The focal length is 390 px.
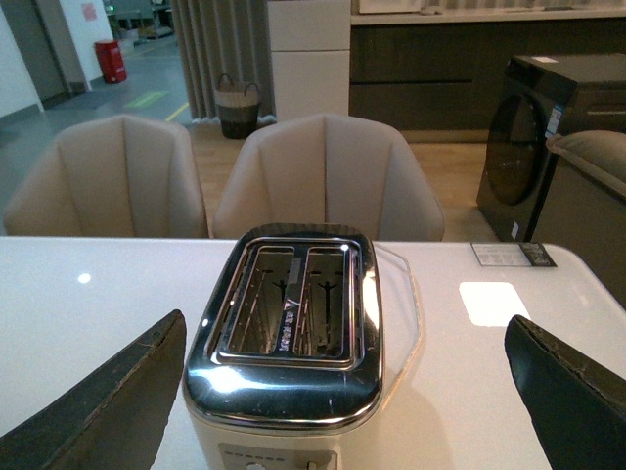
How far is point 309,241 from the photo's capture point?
1.374ft

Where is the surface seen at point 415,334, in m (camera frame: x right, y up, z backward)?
(0.147, -0.136, -0.560)

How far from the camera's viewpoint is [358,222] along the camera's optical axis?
92.6 cm

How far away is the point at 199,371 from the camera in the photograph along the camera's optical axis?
287 millimetres

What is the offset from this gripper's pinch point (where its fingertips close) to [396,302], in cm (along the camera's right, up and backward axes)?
(12.4, -7.7, -51.8)

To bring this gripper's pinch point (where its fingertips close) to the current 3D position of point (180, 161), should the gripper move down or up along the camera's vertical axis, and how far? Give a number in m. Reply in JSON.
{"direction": "up", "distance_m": 0.204}

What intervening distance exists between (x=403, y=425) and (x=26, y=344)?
537 millimetres

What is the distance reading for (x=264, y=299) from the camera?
15.64 inches

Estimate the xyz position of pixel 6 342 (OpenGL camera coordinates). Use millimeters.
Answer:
(-450, -150, -566)

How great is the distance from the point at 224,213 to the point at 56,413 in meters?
0.778

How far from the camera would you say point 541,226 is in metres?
1.679

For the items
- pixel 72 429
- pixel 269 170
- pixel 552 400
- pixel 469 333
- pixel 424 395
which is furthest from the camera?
pixel 269 170

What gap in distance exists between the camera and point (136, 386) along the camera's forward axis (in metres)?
0.075

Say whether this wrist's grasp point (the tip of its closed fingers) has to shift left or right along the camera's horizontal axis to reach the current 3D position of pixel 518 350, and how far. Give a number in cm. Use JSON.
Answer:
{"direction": "right", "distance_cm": 4.3}

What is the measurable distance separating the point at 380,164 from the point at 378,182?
4.0cm

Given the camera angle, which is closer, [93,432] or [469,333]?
[93,432]

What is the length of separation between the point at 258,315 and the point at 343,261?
0.332 ft

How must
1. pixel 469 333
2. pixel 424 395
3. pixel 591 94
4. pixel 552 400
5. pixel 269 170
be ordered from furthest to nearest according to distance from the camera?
pixel 591 94, pixel 269 170, pixel 469 333, pixel 424 395, pixel 552 400

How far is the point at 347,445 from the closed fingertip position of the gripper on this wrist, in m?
0.209

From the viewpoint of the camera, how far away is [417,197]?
2.750ft

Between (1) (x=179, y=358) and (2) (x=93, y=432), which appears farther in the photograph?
(1) (x=179, y=358)

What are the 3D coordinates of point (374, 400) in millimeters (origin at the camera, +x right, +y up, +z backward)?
(42, -111, -268)

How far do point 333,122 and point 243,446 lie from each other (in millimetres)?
753

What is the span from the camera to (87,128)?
3.035 feet

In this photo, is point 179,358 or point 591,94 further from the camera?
point 591,94

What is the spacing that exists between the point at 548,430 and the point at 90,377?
0.316 feet

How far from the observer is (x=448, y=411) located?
0.463 meters
